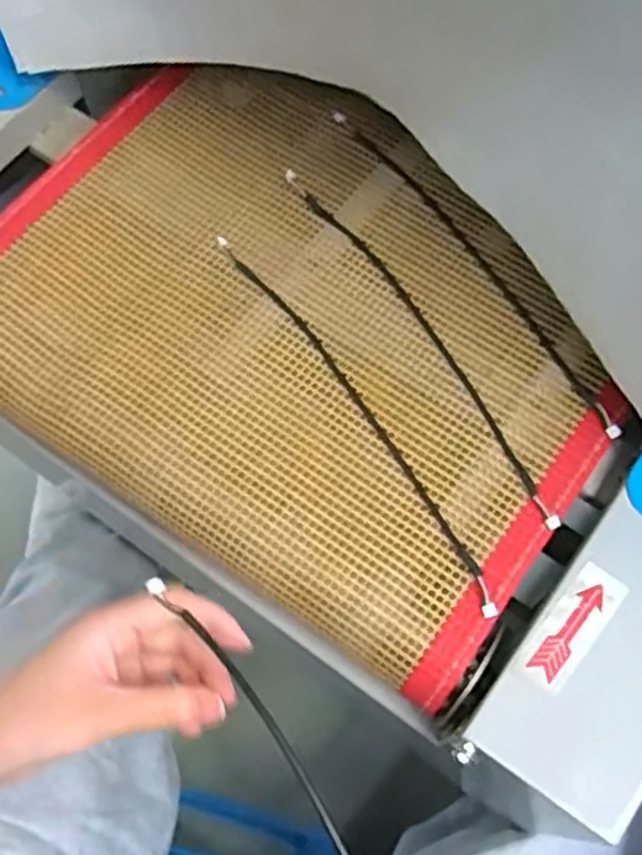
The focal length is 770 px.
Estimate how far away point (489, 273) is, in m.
0.47
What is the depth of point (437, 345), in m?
0.45
